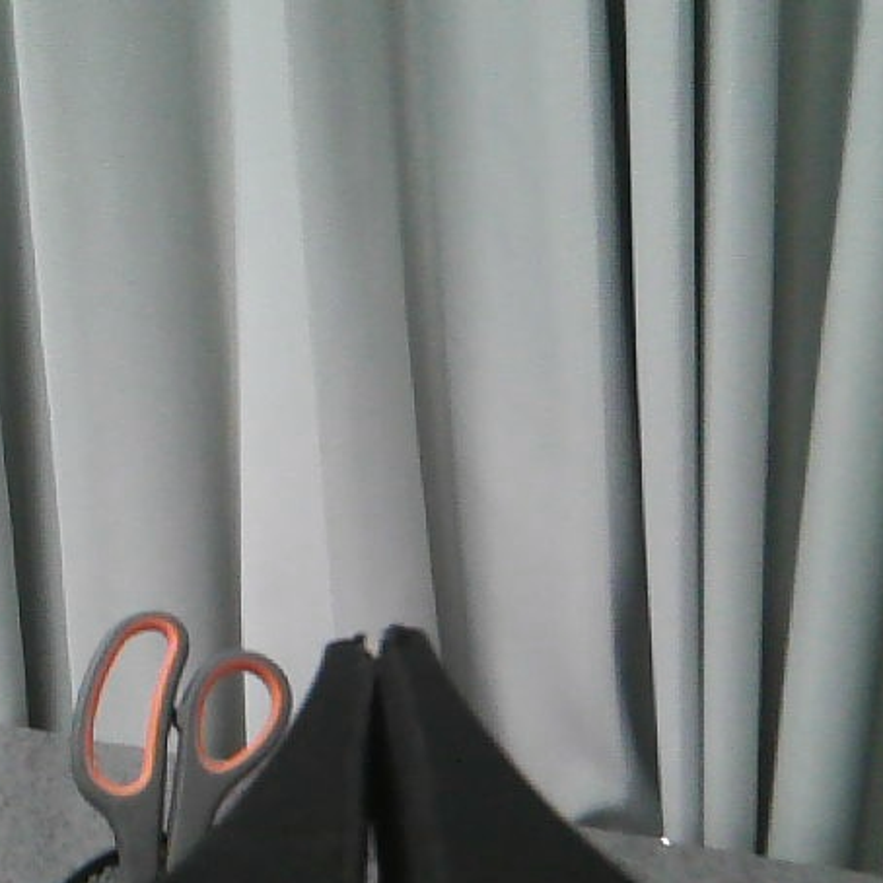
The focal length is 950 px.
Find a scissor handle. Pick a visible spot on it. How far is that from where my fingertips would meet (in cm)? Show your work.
Where the fingertips would meet: at (386, 705), depth ~ 11.7 cm
Scissor handle: at (129, 806), depth ~ 33.1 cm
Forward = object depth - fingertip depth = 33.1 - 11.7 = 21.4 cm
Right of the fingertips ~ -8.8 cm
Down from the fingertips ~ 9.2 cm
Distance = sqrt(forward**2 + right**2 + down**2) = sqrt(21.4**2 + (-8.8)**2 + 9.2**2) = 24.9 cm
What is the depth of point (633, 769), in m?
0.551
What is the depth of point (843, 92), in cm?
46.0
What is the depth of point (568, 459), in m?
0.522
